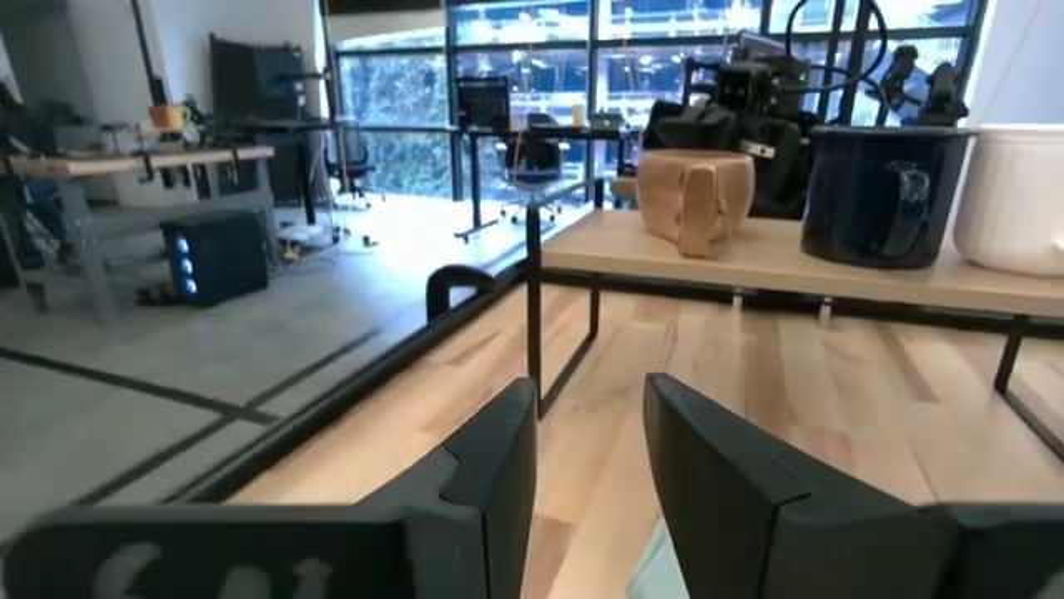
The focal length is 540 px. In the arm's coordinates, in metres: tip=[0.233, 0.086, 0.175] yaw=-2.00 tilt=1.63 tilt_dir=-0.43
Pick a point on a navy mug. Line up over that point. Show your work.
Navy mug: pixel (885, 180)
Going straight down, the gripper lands: below the image
Error right in the image: about 0.211 m
Error up in the image: about 0.250 m
Image right, in the arm's axes = (cos(yaw), sin(yaw)) = (cos(-2.00), sin(-2.00)) = (-0.416, -0.909)
Image up, in the arm's axes = (-sin(yaw), cos(yaw)) = (0.909, -0.416)
Move = error right * image right + error up * image up = 0.211 * (-0.416, -0.909) + 0.250 * (0.909, -0.416) = (0.139, -0.296) m
Goal = tip + move = (0.233, 0.086) + (0.139, -0.296) = (0.372, -0.210) m
Length of the move = sqrt(0.139^2 + (-0.296)^2) = 0.327 m
Lined up to begin with (within 0.02 m)? 0.327 >= 0.02, so no
